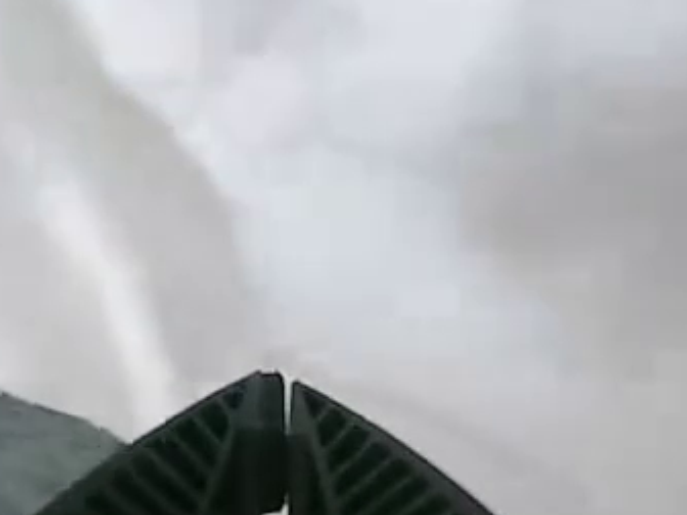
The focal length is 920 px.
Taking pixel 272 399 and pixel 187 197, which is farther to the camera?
pixel 187 197

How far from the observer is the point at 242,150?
0.563 feet

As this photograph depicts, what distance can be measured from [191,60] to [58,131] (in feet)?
0.095

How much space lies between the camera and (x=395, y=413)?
19.8cm

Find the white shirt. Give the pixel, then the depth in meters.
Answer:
[350,129], 0.169 meters

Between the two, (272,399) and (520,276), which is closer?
(272,399)

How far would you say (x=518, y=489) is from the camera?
206mm

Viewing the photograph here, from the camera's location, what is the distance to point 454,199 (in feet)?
0.573

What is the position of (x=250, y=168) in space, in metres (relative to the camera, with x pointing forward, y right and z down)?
(0.173, -0.018, -0.017)

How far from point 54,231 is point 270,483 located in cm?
8.3

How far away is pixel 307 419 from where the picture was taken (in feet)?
0.396

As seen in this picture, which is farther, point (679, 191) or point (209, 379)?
point (209, 379)

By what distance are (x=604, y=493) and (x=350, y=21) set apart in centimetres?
11.9

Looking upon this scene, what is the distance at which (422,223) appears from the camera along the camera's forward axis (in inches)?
6.98

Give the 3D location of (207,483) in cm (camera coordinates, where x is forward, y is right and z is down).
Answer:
(10.7, -1.6, 2.6)

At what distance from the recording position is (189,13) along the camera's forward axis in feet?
0.525

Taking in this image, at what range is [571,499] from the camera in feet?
0.679

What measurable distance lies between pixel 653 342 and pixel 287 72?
0.092 m
